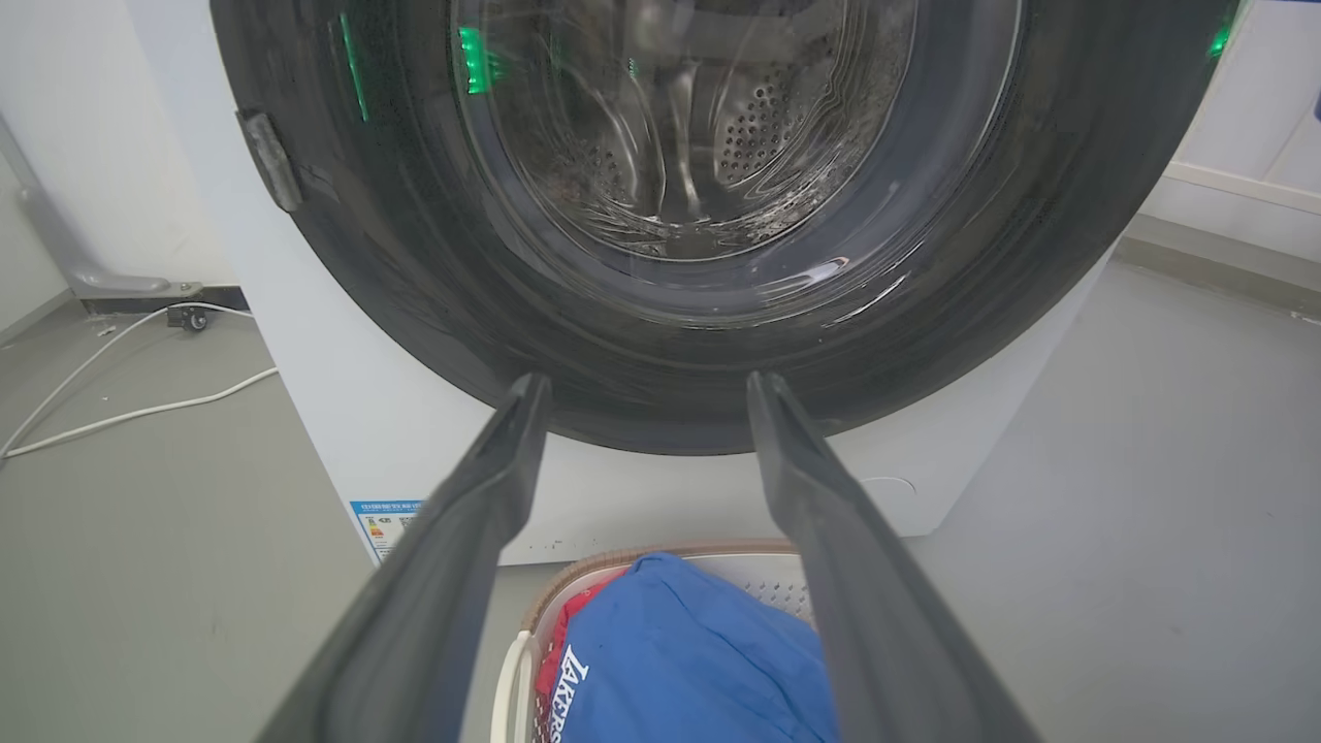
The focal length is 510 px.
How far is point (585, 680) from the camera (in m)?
0.35
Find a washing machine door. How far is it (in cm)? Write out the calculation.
Location: (413, 259)
Edges: (298, 228), (1124, 228)
Apparent span = 1124 - 298 = 826 px
Actual span ~ 46.6 cm
Distance = focal length * actual span / apparent span = 510 * 46.6 / 826 = 28.8 cm
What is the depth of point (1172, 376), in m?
0.89
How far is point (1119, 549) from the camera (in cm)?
60.3
